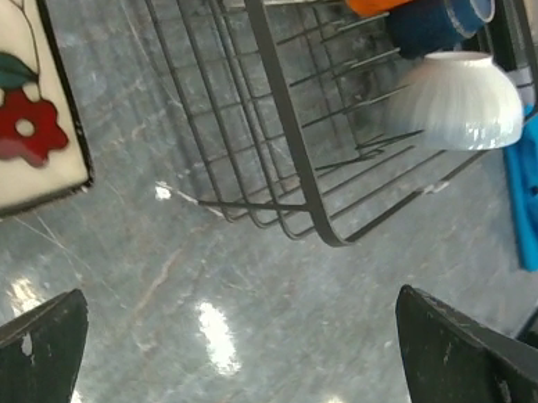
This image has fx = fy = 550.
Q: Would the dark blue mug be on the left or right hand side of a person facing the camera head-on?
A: left
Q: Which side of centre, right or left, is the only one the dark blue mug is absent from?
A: left
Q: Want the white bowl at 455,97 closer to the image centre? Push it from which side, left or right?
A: right
